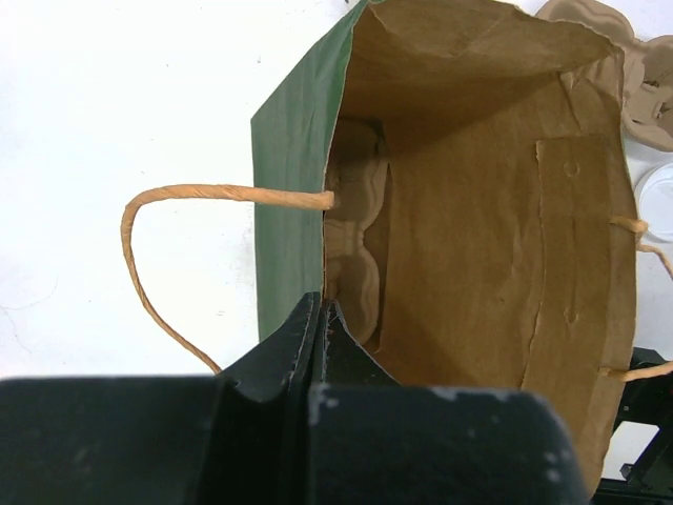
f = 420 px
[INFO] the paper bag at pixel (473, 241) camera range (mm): 268
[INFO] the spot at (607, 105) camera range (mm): 181
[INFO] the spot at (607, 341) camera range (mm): 190
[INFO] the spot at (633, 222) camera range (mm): 177
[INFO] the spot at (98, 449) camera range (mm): 30
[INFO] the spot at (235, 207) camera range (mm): 449
